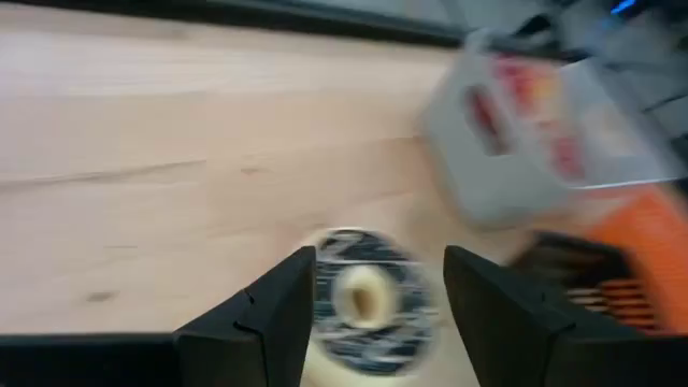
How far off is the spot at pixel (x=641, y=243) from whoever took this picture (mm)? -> 332 millimeters
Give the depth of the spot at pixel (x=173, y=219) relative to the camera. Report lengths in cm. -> 17.6 centimeters
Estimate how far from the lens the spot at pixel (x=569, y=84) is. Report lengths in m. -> 0.351 meters
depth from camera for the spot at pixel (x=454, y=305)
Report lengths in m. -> 0.098 meters
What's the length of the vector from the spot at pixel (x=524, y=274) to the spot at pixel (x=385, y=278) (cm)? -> 10.1 centimeters
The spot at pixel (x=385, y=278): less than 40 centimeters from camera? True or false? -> true
